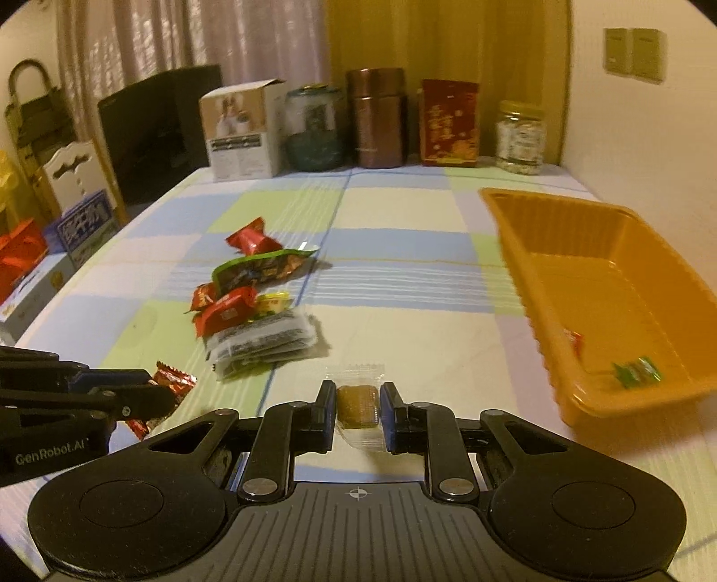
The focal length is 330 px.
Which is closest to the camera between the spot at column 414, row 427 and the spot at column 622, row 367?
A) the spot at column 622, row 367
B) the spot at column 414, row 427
B
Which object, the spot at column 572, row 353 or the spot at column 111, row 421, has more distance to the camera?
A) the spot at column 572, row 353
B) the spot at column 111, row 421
A
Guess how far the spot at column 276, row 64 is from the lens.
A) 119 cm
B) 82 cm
A
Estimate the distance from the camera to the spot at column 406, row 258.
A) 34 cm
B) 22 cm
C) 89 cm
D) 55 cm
A
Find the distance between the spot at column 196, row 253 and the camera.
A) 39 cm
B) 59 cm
A
